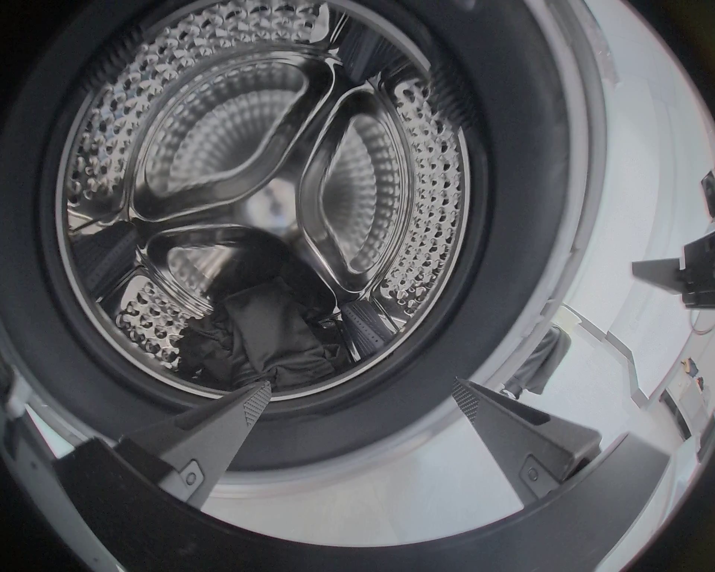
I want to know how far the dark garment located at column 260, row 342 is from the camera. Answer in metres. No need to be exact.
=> The camera is 0.22 m from the dark garment located at column 260, row 342.
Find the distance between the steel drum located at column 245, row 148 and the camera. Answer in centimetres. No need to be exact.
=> 22 cm from the camera.
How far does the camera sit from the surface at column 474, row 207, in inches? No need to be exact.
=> It's roughly 5 in from the lens.
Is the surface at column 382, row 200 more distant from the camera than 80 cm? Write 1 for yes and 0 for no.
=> 0
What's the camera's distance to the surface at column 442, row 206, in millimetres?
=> Its depth is about 290 mm.
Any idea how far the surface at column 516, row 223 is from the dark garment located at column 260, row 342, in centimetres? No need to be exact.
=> Roughly 27 cm.
